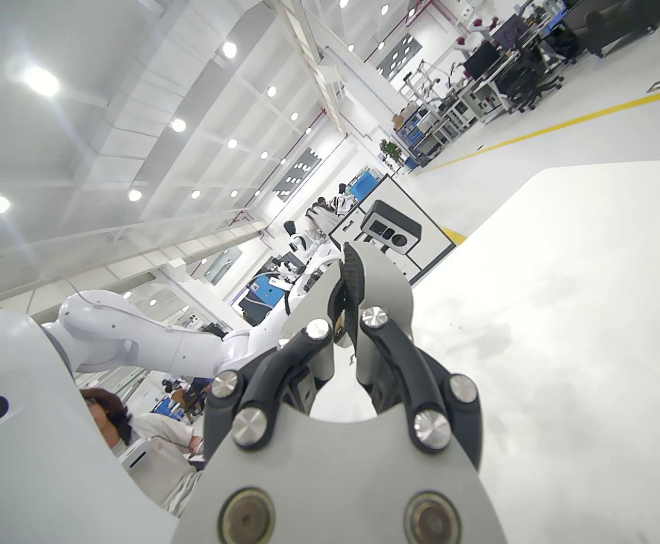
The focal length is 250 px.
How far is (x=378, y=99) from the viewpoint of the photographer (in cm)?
461.1

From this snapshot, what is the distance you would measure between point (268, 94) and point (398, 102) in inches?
96.71

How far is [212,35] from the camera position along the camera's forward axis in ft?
9.21

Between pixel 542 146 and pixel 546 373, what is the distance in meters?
2.85

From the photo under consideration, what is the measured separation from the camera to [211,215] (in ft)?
18.70

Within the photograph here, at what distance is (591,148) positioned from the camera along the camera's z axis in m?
1.52

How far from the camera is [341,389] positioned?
534 millimetres

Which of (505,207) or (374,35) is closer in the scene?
(505,207)

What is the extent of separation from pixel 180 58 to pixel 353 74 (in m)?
2.99

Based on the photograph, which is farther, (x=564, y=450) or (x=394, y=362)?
(x=564, y=450)

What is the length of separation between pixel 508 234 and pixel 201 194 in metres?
5.65

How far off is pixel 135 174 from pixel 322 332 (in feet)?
14.77

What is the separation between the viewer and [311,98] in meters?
5.61

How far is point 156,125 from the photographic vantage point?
3.11 meters

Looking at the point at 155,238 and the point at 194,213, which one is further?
the point at 194,213

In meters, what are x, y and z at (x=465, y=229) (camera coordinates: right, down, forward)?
(1.249, -0.277, 2.237)

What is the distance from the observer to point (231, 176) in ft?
17.86

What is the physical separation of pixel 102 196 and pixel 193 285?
6.917ft

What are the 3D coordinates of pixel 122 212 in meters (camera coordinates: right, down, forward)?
(-3.233, -0.736, 3.685)

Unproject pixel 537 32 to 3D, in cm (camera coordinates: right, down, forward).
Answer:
(285.9, -313.2, 301.2)

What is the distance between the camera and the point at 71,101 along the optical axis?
2.29 meters

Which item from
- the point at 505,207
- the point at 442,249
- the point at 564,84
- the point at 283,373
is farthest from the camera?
the point at 564,84

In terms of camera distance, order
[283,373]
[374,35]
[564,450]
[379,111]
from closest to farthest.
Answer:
[283,373] → [564,450] → [379,111] → [374,35]
